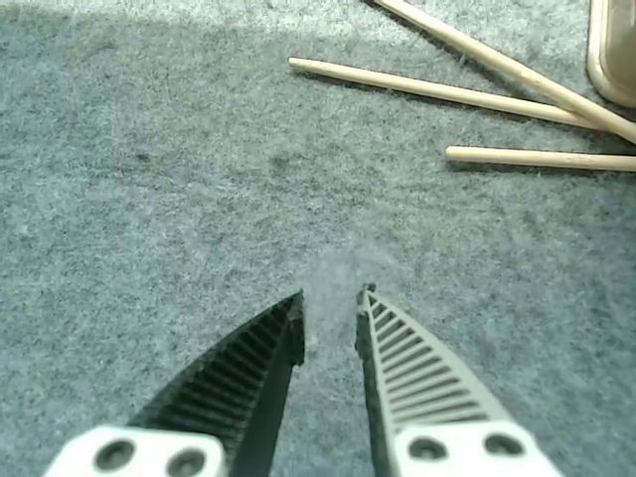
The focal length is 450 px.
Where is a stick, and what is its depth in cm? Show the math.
Location: (433, 89)
Opposite edges: (289, 62), (587, 120)
Apparent size = √((587 - 289)² + (120 - 62)²) = 304 px
Physical size ≈ 12.4 cm
Distance from the camera = focal length × physical size / apparent size = 450 × 12.4 / 304 = 18.4 cm
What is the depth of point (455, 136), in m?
0.18
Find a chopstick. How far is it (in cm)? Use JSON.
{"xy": [455, 153], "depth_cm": 17.7}
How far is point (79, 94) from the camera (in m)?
0.21
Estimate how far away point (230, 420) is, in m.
0.09
